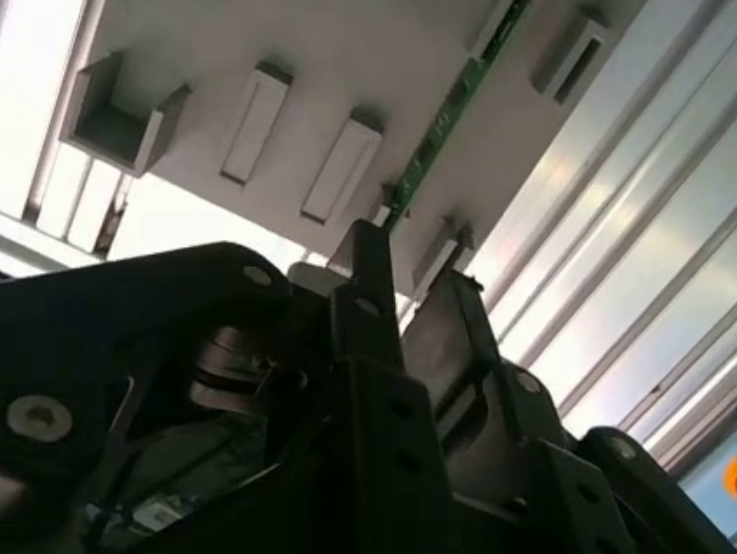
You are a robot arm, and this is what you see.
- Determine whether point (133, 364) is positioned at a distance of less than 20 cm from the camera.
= yes
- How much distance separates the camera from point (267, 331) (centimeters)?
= 10.8
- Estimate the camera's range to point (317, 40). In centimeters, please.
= 31.1
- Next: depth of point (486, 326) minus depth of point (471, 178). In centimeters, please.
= -19.5
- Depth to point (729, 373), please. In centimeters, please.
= 39.4
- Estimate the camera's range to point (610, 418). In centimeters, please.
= 41.4
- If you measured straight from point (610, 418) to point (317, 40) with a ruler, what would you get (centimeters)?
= 27.4
